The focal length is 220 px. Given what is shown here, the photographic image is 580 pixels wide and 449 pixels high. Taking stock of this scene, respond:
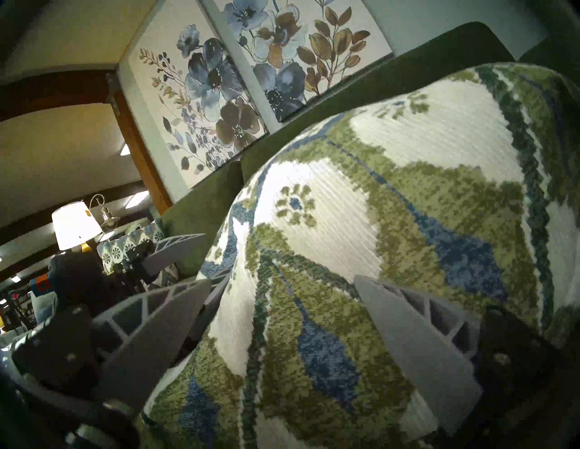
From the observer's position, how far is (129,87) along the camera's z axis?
1.614 m

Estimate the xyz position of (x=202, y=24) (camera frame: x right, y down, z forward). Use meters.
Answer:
(-0.491, -1.159, 1.076)

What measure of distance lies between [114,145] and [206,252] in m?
3.083

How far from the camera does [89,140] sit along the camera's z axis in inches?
94.38

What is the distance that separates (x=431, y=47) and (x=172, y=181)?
1.830m

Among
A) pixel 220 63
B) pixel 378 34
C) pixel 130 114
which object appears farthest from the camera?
pixel 130 114

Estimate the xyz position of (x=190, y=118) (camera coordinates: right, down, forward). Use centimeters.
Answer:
(-62.5, -68.2, 136.8)

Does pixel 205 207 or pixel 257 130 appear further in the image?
pixel 257 130

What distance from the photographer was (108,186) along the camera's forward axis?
4.072m

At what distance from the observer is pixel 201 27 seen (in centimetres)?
108.8

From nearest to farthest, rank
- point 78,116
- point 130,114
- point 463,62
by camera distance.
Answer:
point 463,62, point 130,114, point 78,116

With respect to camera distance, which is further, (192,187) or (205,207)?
(192,187)

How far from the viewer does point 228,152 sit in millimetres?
1336

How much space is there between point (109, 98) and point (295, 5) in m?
1.828

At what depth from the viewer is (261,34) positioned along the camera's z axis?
973 mm

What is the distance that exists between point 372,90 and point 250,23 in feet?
2.802

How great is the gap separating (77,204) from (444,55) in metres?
2.230

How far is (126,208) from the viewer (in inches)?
227.10

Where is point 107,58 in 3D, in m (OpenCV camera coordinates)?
(-1.532, -1.411, 1.455)

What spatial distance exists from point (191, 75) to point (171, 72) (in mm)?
199

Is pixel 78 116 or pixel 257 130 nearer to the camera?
pixel 257 130

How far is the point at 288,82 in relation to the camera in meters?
1.019

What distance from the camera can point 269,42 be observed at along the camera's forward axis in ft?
3.197
